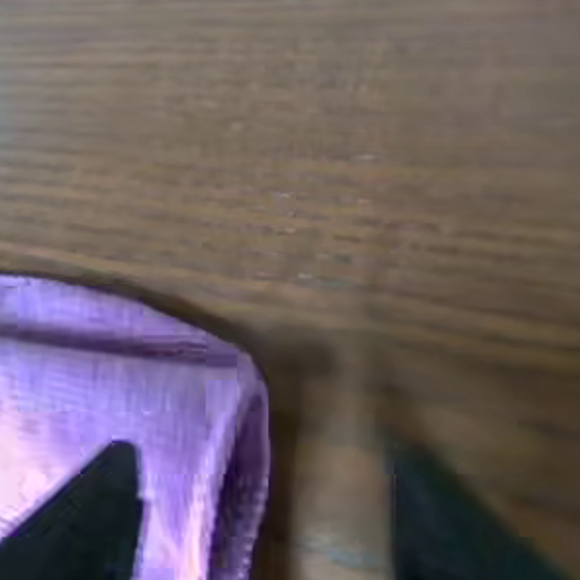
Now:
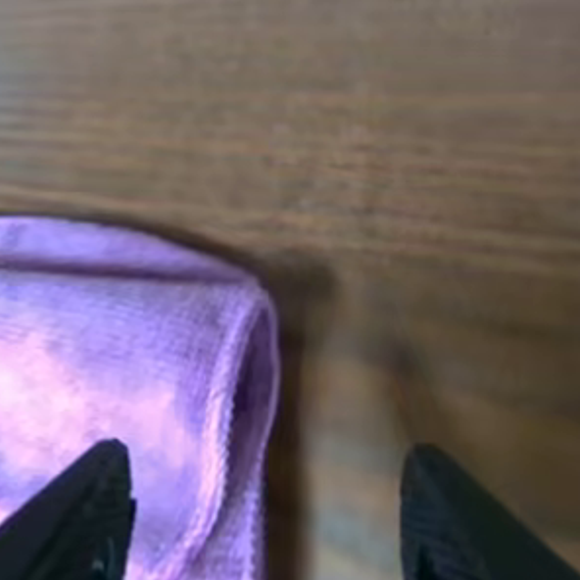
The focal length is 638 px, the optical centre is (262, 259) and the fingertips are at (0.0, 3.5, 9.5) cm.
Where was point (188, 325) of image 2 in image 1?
[174, 413]
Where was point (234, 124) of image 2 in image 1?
[234, 189]
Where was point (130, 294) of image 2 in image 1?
[114, 373]
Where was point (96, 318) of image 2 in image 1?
[78, 397]
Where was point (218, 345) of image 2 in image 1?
[204, 440]
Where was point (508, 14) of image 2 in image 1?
[520, 90]
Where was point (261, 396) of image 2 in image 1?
[249, 491]
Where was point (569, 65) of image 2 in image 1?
out of view
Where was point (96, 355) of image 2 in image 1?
[76, 438]
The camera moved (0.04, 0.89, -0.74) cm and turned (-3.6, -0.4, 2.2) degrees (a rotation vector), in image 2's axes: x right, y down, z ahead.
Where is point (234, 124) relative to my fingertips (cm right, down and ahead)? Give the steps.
Same point in image 1: (234, 189)
Lens distortion: small
Corrected for the turn = (234, 189) rotated by (3.6, 0.4, -2.2) degrees = (235, 149)
Parallax in y = 149 - 124 = 25 px
Pixels from centre = 149 - 259 = -110 px
Depth = (focal length · move down - pixels from centre · move ahead) / parallax = (638 · 0.89 - (-110) · (-0.74)) / 25 = (567.82 - 81.4) / 25 = 486.42 / 25 = 19.5 cm
Right of the camera = (x - centre x) · depth / focal length = (234 - 262) · 19.5 / 638 = -0.9 cm
Down from the camera = (y - centre y) · depth / focal length = (124 - 259) · 19.5 / 638 = -4.1 cm
Offset = (right, down, depth) - fingertips = (-0.9, -4.1, 19.5) - (0.0, 3.5, 9.5) = (-0.9, -7.6, 10.0) cm
Would closing now pinch that exact spot? no
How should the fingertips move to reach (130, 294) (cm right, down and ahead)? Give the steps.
Same point in image 1: (114, 373)
Lens distortion: small
Corrected for the turn = (114, 373) rotated by (3.6, 0.4, -2.2) degrees = (124, 337)
Parallax in y = 337 - 294 = 43 px
Pixels from centre = 337 - 259 = 78 px
Depth = (focal length · move down - pixels from centre · move ahead) / parallax = (638 · 0.89 - 78 · (-0.74)) / 43 = (567.82 - (-57.72)) / 43 = 625.54 / 43 = 14.5 cm
Right of the camera = (x - centre x) · depth / focal length = (130 - 262) · 14.5 / 638 = -3.0 cm
Down from the camera = (y - centre y) · depth / focal length = (294 - 259) · 14.5 / 638 = 0.8 cm
Offset = (right, down, depth) - fingertips = (-3.0, 0.8, 14.5) - (0.0, 3.5, 9.5) = (-3.0, -2.7, 5.0) cm
Would closing now pinch that exact spot? no
